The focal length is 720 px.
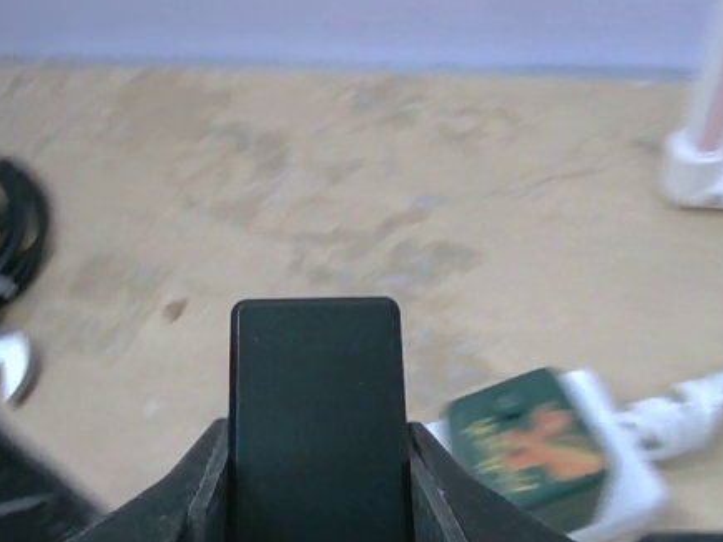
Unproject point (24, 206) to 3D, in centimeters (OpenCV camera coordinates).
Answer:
(-25.3, -4.8, 53.3)

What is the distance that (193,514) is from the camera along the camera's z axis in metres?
0.091

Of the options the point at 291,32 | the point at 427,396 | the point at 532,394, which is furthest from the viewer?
the point at 291,32

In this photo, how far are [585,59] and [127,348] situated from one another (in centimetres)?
41.5

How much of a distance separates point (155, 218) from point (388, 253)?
0.583 ft

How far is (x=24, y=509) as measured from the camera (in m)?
0.258

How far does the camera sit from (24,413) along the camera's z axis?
0.437 meters

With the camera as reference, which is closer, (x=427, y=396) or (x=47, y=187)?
(x=427, y=396)

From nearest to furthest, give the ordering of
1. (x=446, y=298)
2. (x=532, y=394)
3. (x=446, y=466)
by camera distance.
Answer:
(x=446, y=466) → (x=532, y=394) → (x=446, y=298)

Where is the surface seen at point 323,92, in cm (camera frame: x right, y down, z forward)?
(-3.2, -14.4, 59.3)

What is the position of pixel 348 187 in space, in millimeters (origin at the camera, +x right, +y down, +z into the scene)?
(-10, -59, 522)

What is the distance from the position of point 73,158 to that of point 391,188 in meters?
0.266

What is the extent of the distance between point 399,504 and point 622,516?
257 mm

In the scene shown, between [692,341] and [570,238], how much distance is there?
9.8 cm

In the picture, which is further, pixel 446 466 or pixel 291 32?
pixel 291 32

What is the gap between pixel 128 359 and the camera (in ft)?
1.484

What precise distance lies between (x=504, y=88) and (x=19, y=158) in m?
0.398

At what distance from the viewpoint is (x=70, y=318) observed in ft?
1.574

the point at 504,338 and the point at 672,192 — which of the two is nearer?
the point at 504,338

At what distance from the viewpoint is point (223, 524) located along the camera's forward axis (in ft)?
0.343

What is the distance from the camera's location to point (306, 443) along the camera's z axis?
0.114m

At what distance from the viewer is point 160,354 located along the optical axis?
452mm

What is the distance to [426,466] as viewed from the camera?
4.50 inches
